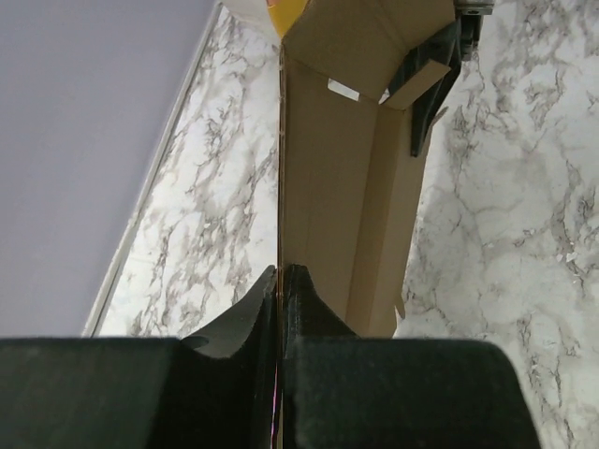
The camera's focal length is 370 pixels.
Input: For this image, determine the depth of pixel (430, 402).
Output: Approx. 3.0 cm
Input: For this image, determine the depth of pixel (140, 54).
Output: Approx. 65.2 cm
Input: For this image, determine the depth of pixel (489, 56).
Output: Approx. 50.5 cm
Input: For this image, determine the depth of pixel (530, 62).
Output: Approx. 48.0 cm
Input: For this image, determine the depth of pixel (489, 237).
Output: Approx. 42.7 cm
Input: For this image, determine the depth of pixel (573, 433).
Output: Approx. 34.3 cm
Input: I'd like the distance from the camera to pixel (514, 270).
Output: Approx. 40.6 cm
